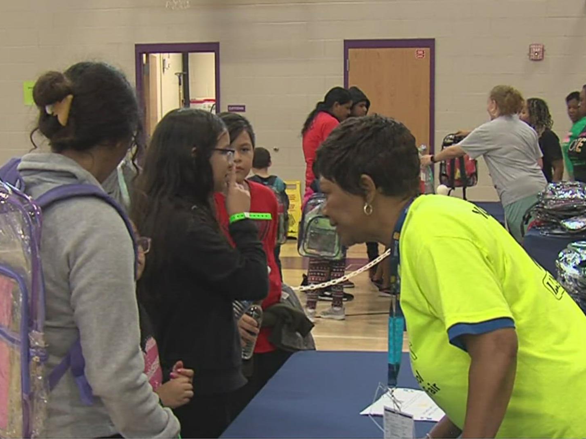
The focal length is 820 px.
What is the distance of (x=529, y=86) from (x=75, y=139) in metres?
7.77

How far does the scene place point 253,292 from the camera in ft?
6.80

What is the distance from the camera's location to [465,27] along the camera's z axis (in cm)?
860

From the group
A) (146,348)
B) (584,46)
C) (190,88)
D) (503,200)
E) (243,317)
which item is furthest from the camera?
(190,88)

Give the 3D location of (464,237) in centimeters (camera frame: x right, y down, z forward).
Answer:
(27, 3, 128)

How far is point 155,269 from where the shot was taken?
202 cm

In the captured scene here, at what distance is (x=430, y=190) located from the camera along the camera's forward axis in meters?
6.49

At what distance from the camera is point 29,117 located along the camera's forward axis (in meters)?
8.14

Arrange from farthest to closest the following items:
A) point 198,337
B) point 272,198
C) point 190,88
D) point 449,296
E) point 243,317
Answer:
point 190,88, point 272,198, point 243,317, point 198,337, point 449,296

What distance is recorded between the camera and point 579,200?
4604 millimetres

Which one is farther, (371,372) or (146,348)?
(371,372)

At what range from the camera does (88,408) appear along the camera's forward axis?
1.37 metres

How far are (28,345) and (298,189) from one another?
7.73 m

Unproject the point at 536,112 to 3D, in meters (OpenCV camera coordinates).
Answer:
(2.03, -0.90, 6.89)

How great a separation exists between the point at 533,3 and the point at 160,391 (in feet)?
25.3

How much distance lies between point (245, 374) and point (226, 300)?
1.61ft

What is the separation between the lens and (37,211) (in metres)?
1.28

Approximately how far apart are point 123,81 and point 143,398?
1.79ft

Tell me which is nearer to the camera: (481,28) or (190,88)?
(481,28)

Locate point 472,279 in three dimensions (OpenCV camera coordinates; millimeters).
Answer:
(273, 91, 1250)

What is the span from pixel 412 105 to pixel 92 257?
25.6 feet

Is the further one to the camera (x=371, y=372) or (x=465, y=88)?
(x=465, y=88)

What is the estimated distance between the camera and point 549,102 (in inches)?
336
